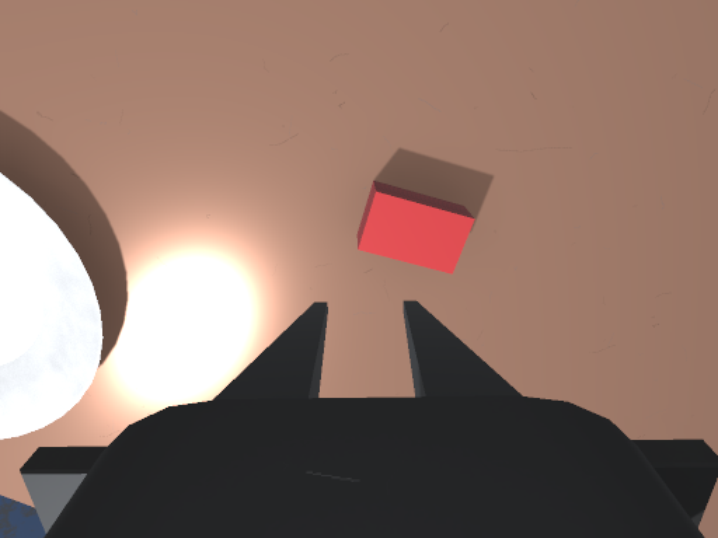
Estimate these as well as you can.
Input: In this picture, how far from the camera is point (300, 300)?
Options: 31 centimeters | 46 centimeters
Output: 31 centimeters
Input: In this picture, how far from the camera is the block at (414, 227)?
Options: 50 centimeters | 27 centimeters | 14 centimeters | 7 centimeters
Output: 27 centimeters
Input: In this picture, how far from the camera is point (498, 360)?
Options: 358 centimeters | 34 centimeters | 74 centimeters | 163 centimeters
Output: 34 centimeters
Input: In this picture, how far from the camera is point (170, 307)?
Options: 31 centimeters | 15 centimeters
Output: 31 centimeters
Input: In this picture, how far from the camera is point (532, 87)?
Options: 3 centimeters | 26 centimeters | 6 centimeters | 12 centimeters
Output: 26 centimeters
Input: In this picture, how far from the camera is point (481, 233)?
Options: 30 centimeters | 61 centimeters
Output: 30 centimeters
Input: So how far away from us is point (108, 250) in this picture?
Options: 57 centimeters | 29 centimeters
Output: 29 centimeters
